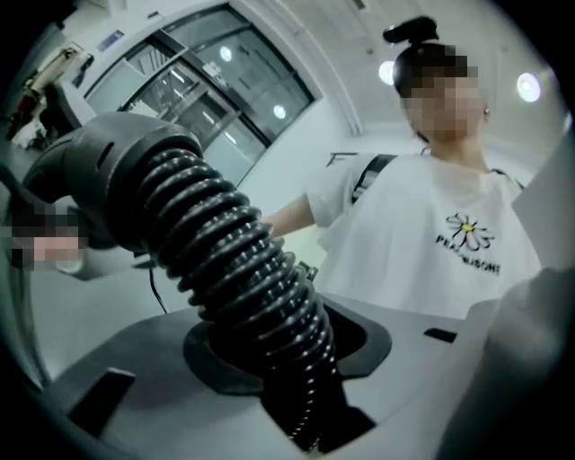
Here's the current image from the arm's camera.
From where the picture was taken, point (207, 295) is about 11.7cm away.
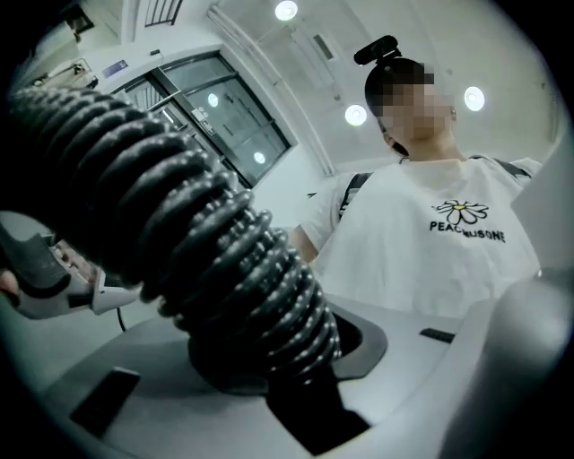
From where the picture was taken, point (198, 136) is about 216.4cm away.
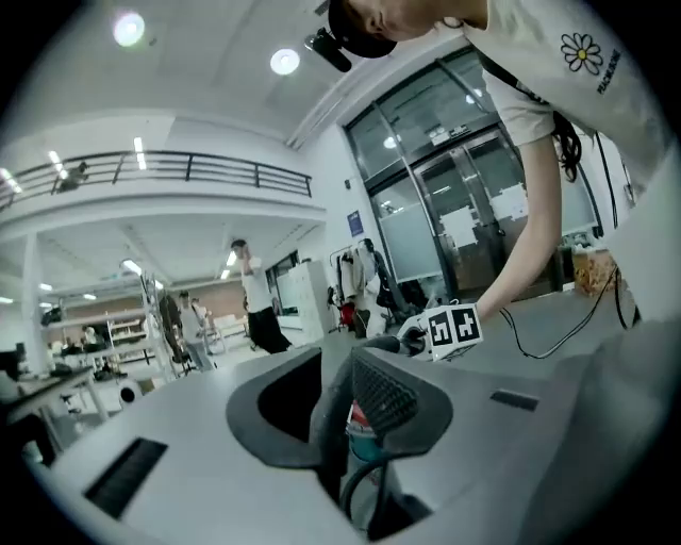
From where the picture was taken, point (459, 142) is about 180.9cm away.
